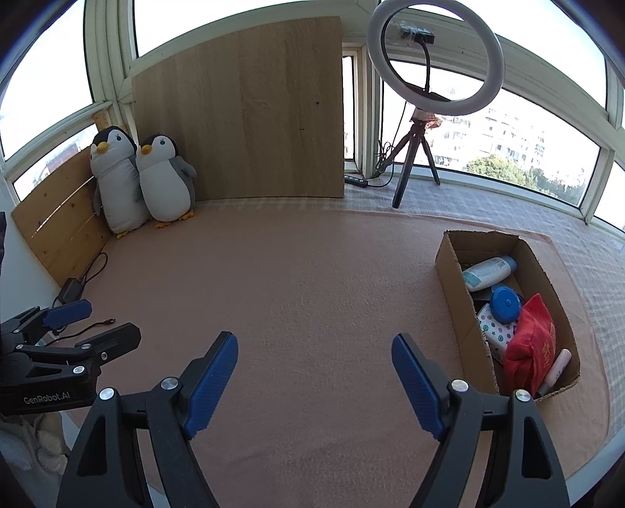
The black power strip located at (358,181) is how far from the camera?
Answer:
Roughly 536mm.
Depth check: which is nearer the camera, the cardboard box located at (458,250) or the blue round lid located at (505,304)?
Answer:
The blue round lid.
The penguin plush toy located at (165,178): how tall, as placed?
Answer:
Roughly 197mm.
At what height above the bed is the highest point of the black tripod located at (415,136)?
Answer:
Roughly 173mm.
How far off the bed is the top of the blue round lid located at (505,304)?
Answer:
Roughly 54mm.
